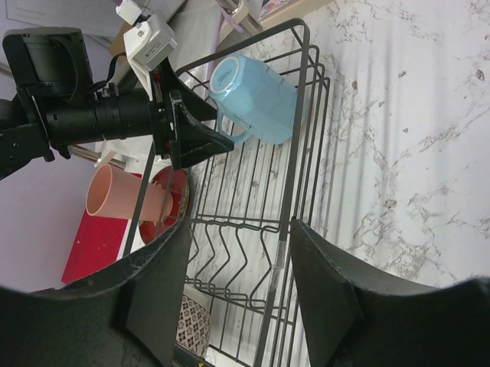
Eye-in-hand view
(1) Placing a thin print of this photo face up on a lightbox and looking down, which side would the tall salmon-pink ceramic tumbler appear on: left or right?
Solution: left
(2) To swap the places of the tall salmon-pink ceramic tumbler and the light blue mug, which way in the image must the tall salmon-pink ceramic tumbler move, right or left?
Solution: right
